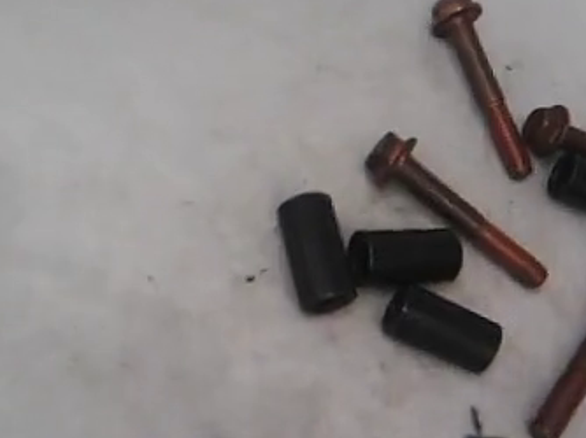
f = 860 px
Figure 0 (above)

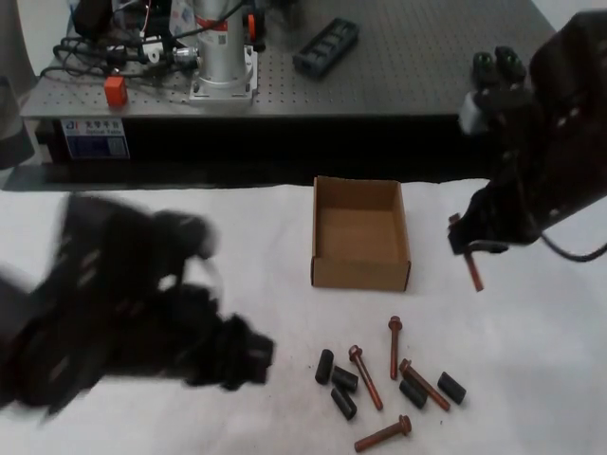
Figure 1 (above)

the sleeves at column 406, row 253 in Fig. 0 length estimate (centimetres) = 3.2
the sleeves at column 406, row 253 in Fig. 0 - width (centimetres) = 1.5
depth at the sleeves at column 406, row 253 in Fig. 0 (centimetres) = 23.9
